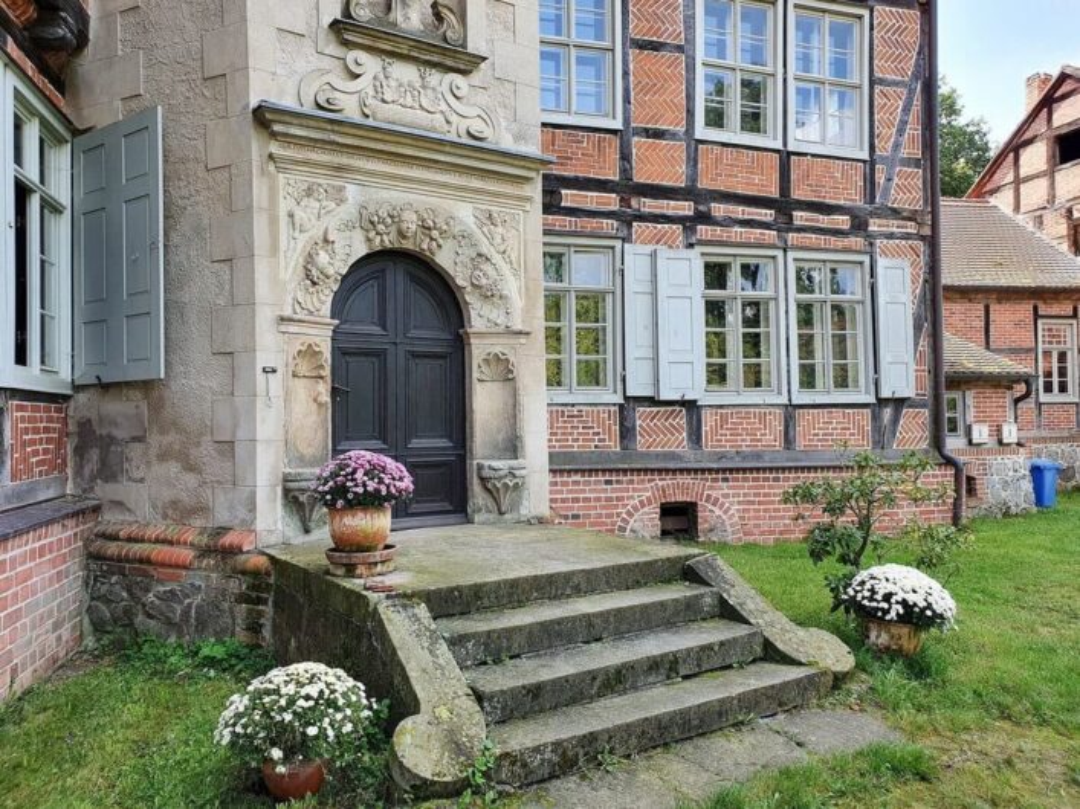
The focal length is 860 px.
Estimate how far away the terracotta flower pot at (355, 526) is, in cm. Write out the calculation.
Edges: (328, 528), (391, 528)
Physical size ≈ 35.7 cm
Size in pixels = 391 - 328 = 63 px
Depth = focal length · physical size / size in pixels = 860 · 35.7 / 63 = 487.3 cm
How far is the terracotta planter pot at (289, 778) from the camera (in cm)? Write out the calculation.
Edges: (263, 780), (325, 778)
Physical size ≈ 26.4 cm
Size in pixels = √((325 - 263)² + (780 - 778)²) = 62 px
Depth = focal length · physical size / size in pixels = 860 · 26.4 / 62 = 366.2 cm
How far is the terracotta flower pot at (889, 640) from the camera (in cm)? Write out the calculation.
Edges: (863, 633), (922, 642)
Physical size ≈ 38.4 cm
Size in pixels = √((922 - 863)² + (642 - 633)²) = 60 px
Depth = focal length · physical size / size in pixels = 860 · 38.4 / 60 = 550.4 cm
